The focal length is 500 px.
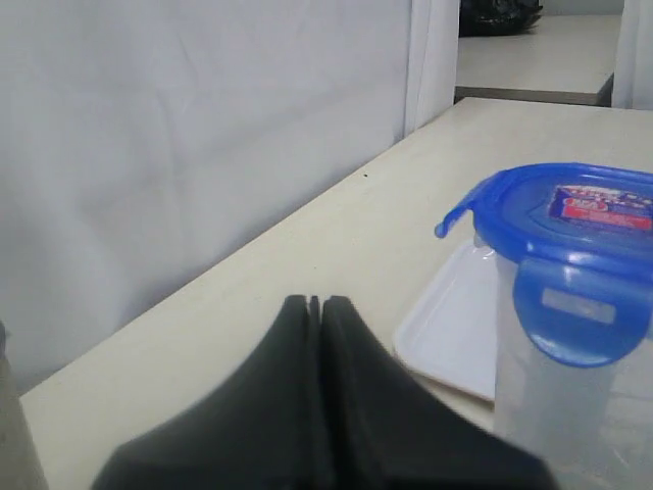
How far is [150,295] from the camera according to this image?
1.654 ft

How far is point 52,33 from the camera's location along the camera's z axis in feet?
1.300

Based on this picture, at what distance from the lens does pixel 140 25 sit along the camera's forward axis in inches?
17.00

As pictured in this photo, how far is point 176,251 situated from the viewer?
521 millimetres

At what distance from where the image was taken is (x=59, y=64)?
39.8 centimetres

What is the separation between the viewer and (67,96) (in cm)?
40.1

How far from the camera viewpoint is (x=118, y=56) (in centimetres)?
42.4

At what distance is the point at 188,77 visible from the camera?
48.6 centimetres

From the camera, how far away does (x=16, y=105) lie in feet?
1.262
